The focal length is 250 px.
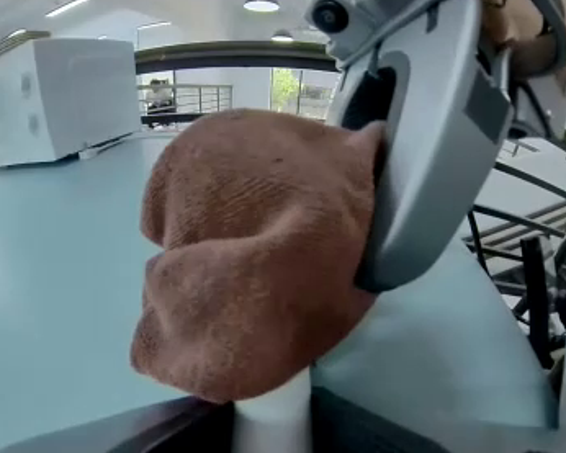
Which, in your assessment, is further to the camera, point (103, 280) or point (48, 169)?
point (48, 169)

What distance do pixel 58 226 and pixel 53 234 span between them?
0.017 meters

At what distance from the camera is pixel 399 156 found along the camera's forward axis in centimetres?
8.8

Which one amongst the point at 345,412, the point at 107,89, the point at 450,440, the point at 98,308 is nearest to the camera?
the point at 345,412

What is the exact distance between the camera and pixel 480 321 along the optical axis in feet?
0.495

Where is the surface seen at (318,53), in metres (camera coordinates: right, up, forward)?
(0.103, 0.502, 0.656)

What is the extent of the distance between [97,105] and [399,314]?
67.3 cm

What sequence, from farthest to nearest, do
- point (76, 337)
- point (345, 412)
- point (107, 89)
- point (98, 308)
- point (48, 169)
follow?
point (107, 89)
point (48, 169)
point (98, 308)
point (76, 337)
point (345, 412)

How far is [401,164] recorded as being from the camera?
8.7 centimetres

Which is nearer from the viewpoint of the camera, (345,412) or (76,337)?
(345,412)

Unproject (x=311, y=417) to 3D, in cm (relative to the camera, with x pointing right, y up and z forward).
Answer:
(1.0, -5.9, 6.3)

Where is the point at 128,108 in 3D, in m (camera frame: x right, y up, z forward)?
(-0.395, 0.321, 0.564)

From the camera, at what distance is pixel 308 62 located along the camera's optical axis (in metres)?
0.673

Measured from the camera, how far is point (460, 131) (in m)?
0.074

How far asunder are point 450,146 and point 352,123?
68 millimetres

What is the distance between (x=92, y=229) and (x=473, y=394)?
33.8 centimetres

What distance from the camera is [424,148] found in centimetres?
7.8

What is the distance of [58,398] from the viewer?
79 millimetres

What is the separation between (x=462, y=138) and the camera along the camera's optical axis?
0.075 meters

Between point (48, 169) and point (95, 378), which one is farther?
point (48, 169)

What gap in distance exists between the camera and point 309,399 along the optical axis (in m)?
0.067

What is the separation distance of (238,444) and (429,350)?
0.128 meters

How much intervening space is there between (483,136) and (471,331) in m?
0.139
